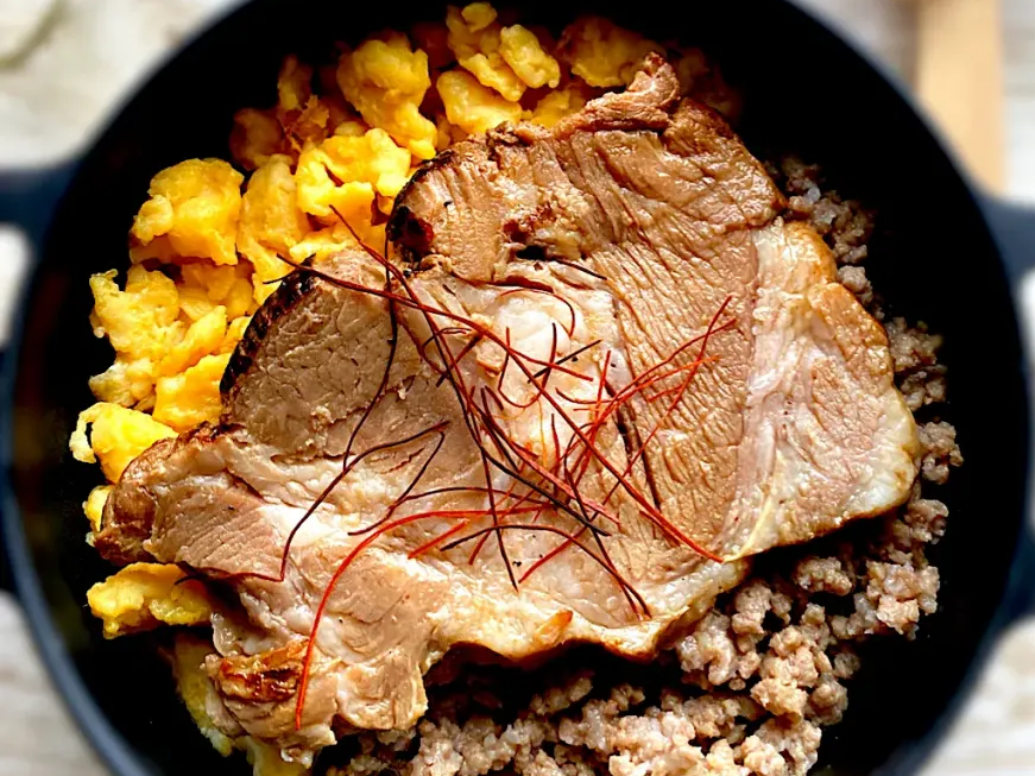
Input: which one closer to camera, the fork handle at 965,68 or the spot at pixel 610,567?
Output: spot at pixel 610,567
Input: How far off is the scrambled egg at 284,227 from the ground pork crumble at 694,694 (mm)? A rough figure will do.
Output: 100
Input: distance from camera to the sliced roast pork at 523,423 (mm)? A rough figure will do.
Output: 339
Input: Any idea how far the sliced roast pork at 523,423 is from the fork handle at 965,68 (mm)? A rough figure will do.
Output: 112
Input: please estimate depth for the ground pork crumble at 694,694
Report lengths in mm. A rough figure will do.
Output: 339
